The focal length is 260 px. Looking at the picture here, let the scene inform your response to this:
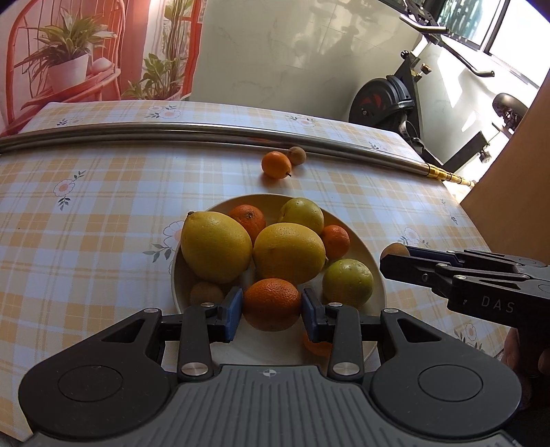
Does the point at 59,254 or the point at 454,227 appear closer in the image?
the point at 59,254

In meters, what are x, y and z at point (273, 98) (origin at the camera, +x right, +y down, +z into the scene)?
(0.020, -0.796, 1.388)

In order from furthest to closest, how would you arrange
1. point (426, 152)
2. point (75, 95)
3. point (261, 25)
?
point (261, 25) → point (426, 152) → point (75, 95)

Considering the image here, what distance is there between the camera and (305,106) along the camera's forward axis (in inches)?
57.60

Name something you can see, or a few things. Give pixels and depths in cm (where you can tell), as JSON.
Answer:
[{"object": "bowl", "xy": [376, 274]}, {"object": "small orange fruit", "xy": [318, 345]}, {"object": "piled lemons", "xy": [216, 246], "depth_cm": 18.5}, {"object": "metal pole", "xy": [172, 132], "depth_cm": 32.4}]

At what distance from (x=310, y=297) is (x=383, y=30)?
1.717 meters

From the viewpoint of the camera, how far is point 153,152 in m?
0.316

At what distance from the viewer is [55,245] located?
0.193 metres

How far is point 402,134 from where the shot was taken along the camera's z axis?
81.2 centimetres

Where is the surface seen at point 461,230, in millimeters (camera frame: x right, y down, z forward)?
(369, -5, 397)

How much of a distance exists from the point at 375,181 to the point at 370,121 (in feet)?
3.294

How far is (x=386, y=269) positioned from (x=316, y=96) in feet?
5.013

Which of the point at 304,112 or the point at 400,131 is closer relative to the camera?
the point at 400,131

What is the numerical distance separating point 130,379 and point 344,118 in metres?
1.797

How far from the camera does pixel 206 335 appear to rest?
0.080 m

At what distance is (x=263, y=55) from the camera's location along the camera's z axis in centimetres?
115.4

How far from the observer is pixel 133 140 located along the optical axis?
1.036 ft

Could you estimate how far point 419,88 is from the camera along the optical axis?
1.096 m
